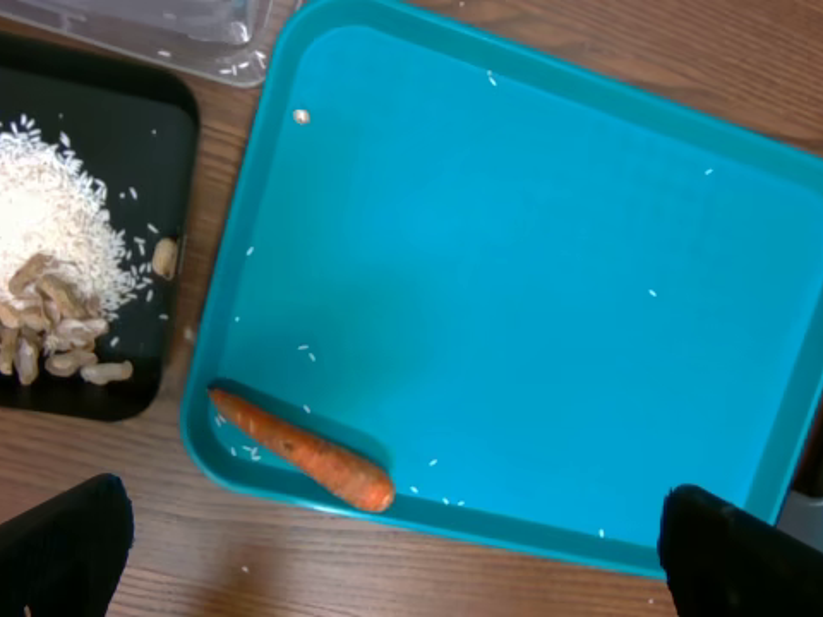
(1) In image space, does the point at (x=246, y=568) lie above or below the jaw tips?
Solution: below
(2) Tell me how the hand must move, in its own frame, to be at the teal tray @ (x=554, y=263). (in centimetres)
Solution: 10.2 to the right; 5.9 down; 26.6 forward
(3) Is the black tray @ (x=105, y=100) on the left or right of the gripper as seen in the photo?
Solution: left
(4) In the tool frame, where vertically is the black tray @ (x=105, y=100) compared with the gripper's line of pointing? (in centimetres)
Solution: 4.2 up
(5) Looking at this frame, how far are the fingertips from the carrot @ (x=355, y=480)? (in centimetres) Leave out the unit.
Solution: 24.6
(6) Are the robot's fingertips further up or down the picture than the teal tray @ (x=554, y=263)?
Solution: down
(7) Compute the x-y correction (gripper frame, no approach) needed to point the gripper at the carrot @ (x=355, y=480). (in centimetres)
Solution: 2.4 to the left; 16.4 down
